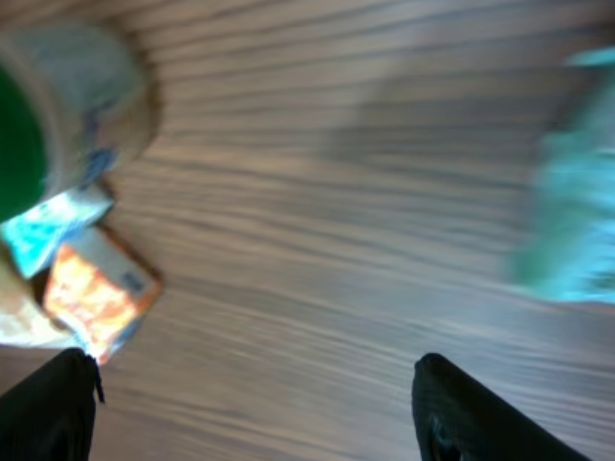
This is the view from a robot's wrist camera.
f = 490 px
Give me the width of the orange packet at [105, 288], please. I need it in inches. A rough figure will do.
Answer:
2 inches
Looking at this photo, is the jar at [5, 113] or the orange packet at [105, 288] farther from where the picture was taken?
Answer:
the orange packet
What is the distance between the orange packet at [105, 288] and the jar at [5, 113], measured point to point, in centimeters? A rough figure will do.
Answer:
12 centimeters
